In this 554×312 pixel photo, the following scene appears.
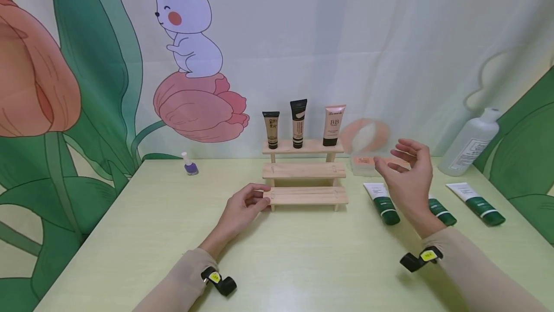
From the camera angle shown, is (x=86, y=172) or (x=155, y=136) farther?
(x=155, y=136)

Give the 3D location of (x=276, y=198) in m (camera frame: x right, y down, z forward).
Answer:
(-0.002, 0.111, 0.535)

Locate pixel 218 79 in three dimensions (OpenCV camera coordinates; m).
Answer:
(-0.134, -0.198, 0.515)

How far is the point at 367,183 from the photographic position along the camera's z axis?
0.600m

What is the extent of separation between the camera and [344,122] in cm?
60.3

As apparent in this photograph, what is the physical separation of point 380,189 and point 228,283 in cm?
42.0

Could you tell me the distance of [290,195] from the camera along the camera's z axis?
1.771ft

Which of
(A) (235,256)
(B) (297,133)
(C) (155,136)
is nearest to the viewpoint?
(A) (235,256)

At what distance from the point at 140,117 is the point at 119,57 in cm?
17.3

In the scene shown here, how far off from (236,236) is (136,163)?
1.455 feet

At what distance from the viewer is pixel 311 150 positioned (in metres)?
0.558

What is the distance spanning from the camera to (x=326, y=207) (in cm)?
54.6

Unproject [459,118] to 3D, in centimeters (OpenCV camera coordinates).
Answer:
(47.5, -10.9, 58.3)

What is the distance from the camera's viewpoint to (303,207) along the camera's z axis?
1.788 ft

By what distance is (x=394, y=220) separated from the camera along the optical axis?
500 millimetres

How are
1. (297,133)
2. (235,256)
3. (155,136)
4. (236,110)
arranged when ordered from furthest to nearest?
(155,136)
(236,110)
(297,133)
(235,256)

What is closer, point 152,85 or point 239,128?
point 152,85

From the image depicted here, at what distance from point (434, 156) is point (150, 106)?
803 mm

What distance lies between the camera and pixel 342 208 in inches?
21.56

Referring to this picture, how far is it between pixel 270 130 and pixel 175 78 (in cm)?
25.3

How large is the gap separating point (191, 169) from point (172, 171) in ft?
0.253

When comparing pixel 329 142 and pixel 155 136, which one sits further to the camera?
pixel 155 136

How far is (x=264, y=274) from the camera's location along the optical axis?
435mm
